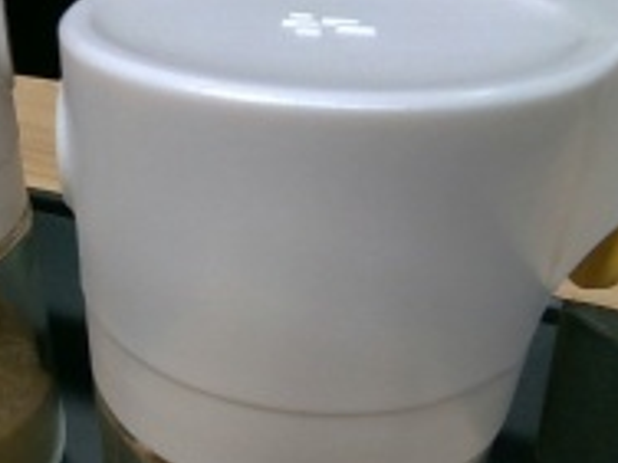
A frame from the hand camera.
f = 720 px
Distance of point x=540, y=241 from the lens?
7.8 centimeters from the camera.
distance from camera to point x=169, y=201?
The camera is 6.7 centimeters from point x=169, y=201.
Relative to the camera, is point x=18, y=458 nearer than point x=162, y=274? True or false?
false
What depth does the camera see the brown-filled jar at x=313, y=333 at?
About 7.1 centimeters.
